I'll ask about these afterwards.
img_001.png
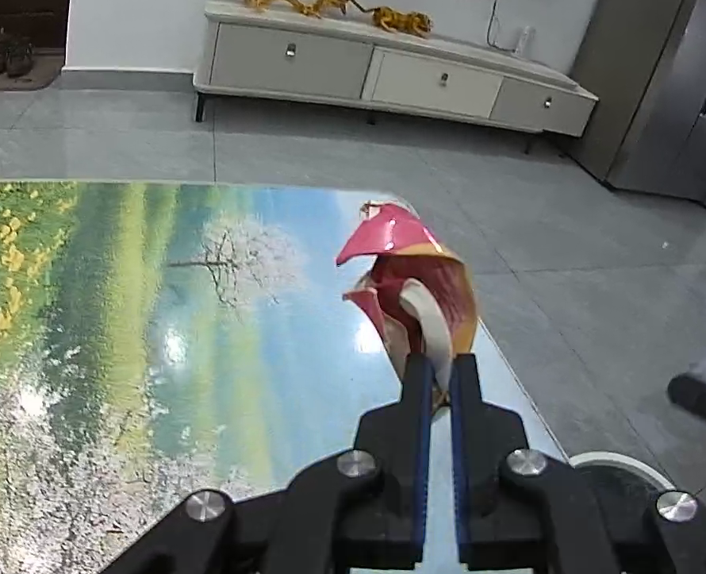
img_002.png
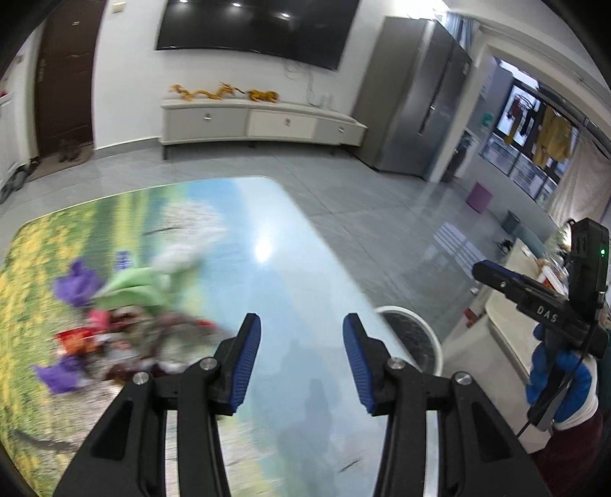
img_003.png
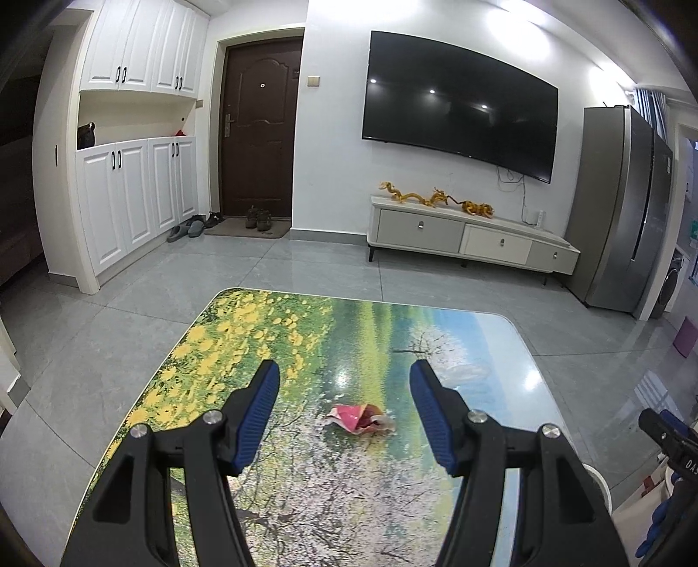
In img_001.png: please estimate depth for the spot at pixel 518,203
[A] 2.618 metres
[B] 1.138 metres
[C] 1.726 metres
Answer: [C]
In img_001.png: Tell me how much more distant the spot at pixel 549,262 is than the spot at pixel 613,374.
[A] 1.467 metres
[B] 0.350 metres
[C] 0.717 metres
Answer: [B]
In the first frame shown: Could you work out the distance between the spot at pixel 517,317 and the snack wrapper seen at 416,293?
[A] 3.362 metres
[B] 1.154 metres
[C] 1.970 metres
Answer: [B]
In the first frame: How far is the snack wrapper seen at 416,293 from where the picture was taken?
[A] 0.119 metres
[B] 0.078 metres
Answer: [A]
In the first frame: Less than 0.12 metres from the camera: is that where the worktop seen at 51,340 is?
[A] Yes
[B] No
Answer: [B]
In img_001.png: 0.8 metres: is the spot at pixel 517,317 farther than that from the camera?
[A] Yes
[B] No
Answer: [A]
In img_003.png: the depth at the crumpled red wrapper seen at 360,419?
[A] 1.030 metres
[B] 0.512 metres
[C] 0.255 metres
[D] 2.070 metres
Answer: [C]
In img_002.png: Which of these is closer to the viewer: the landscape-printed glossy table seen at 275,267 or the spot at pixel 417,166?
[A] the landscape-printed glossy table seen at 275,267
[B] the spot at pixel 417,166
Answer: [A]
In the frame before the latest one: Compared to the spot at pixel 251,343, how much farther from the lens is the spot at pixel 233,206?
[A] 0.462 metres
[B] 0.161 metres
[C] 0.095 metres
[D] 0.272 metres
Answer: [D]
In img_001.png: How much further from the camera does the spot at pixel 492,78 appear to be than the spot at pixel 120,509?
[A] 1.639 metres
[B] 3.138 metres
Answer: [A]
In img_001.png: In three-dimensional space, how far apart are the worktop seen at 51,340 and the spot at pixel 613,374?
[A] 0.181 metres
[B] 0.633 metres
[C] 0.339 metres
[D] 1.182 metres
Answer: [D]
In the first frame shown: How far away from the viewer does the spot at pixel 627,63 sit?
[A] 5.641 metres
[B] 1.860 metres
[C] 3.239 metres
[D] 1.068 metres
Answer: [B]
